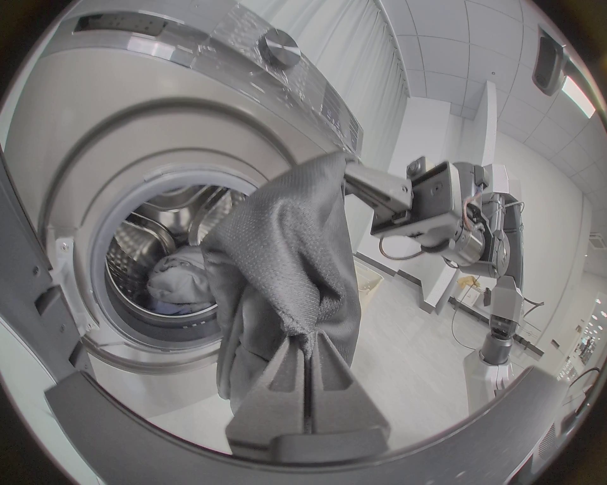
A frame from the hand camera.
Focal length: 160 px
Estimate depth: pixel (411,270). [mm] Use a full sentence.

Along the camera's viewing axis, pixel (411,270) is 2268 millimetres out.

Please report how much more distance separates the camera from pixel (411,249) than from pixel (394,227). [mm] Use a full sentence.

The additional distance from the camera to pixel (411,249), beyond pixel (394,227), is 1941 millimetres.

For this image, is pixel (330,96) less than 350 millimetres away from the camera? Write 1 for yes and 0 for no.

1

